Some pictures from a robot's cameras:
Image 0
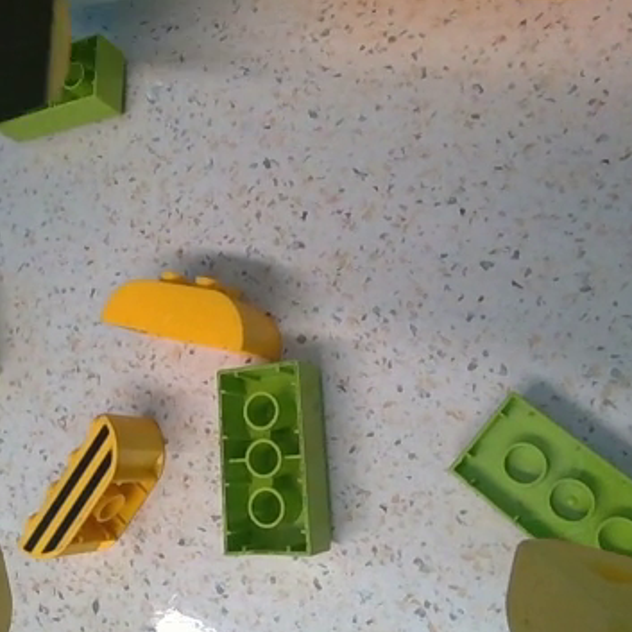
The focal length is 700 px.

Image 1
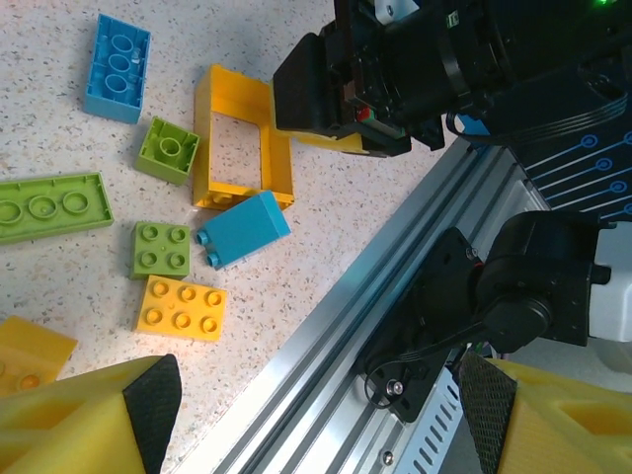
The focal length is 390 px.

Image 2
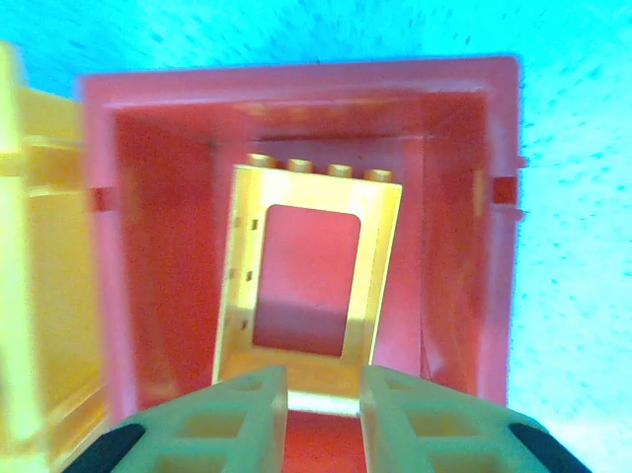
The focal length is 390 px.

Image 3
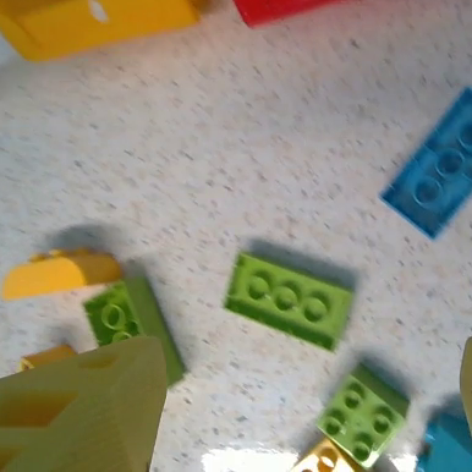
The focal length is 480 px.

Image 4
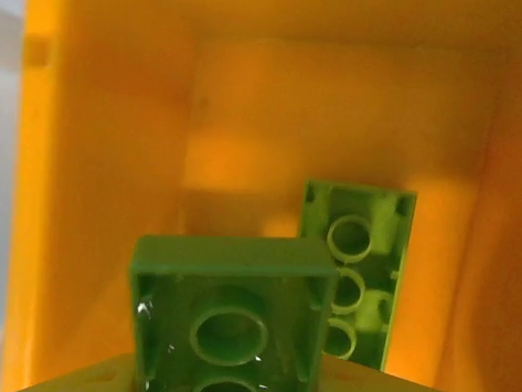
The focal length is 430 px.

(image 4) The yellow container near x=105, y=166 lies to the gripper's left.
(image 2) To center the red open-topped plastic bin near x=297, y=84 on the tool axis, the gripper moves 0.007 m to the left and 0.064 m up.
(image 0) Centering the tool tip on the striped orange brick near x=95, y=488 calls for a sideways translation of 0.057 m to the left.
